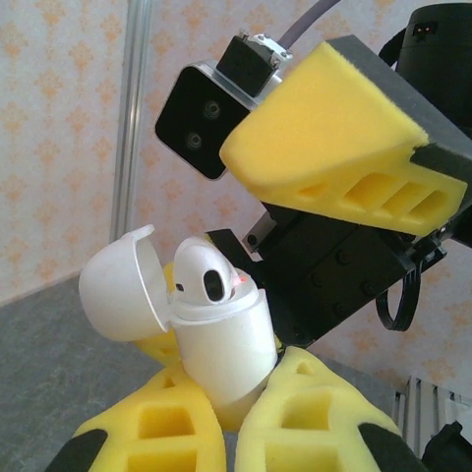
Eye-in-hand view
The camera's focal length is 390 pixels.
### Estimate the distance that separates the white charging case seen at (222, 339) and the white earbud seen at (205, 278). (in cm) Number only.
1

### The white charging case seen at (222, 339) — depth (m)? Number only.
0.07

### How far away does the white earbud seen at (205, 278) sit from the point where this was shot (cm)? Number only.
7

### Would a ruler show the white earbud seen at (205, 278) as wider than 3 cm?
nope

